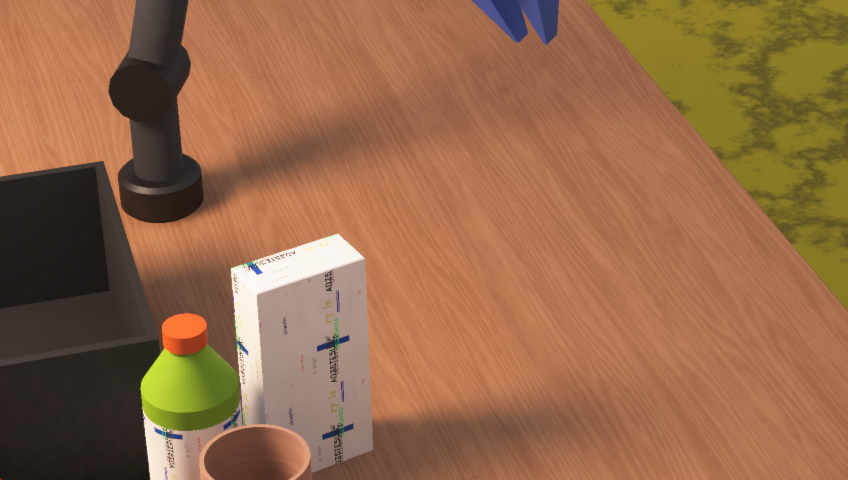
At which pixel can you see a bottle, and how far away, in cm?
[186, 399], 148.3 cm

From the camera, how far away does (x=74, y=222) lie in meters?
1.763

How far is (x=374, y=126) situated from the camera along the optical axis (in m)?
2.035

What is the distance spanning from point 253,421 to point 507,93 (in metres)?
0.608

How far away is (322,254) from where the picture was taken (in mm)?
1536

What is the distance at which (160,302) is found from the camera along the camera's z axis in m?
1.794

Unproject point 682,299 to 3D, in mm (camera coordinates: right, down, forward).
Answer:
(208, 48, 1781)

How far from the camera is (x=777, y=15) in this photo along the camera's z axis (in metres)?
4.101

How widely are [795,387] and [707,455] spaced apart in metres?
0.111

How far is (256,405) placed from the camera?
5.119 feet

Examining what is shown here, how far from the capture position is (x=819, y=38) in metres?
4.018

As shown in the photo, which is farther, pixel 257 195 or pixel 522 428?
pixel 257 195

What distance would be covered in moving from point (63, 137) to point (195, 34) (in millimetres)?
229

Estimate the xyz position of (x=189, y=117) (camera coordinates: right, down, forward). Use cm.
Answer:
(-21.8, -11.4, 205.7)

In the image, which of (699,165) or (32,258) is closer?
(32,258)

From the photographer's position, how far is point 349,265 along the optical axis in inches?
60.14

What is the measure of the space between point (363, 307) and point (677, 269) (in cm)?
36.7

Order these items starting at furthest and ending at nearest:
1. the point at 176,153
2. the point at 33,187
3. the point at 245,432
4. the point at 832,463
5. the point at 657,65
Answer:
the point at 657,65 → the point at 176,153 → the point at 33,187 → the point at 832,463 → the point at 245,432
